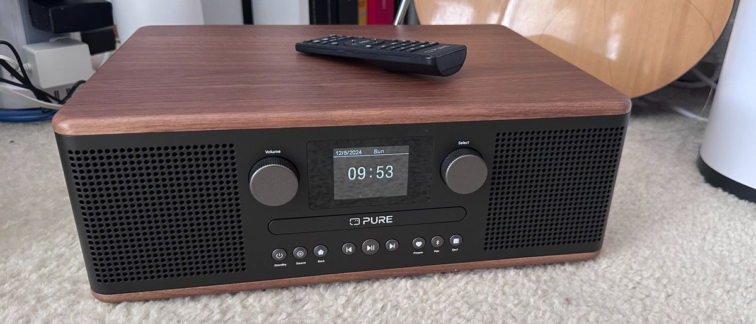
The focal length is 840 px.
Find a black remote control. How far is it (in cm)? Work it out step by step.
Position in the image: (392, 53)
Edges: (296, 44), (464, 60)
Span in the image = sqrt((464 - 296)^2 + (60 - 44)^2) = 169 px
True span: about 12.6 cm
Distance from the camera = focal length * true span / span in the image = 840 * 12.6 / 169 = 62.6 cm
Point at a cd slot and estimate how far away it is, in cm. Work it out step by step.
Position in the image: (366, 220)
Edges: (268, 228), (465, 213)
Span in the image = sqrt((465 - 268)^2 + (228 - 213)^2) = 198 px
True span: about 14.2 cm
Distance from the camera = focal length * true span / span in the image = 840 * 14.2 / 198 = 60.2 cm
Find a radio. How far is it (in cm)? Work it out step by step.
Position in the image: (329, 162)
Edges: (67, 171), (620, 153)
Span in the image = sqrt((620 - 67)^2 + (171 - 153)^2) = 553 px
True span: about 38.7 cm
Distance from the camera = focal length * true span / span in the image = 840 * 38.7 / 553 = 58.8 cm
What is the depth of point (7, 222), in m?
0.698
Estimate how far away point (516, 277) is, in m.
0.640
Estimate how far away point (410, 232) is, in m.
0.614
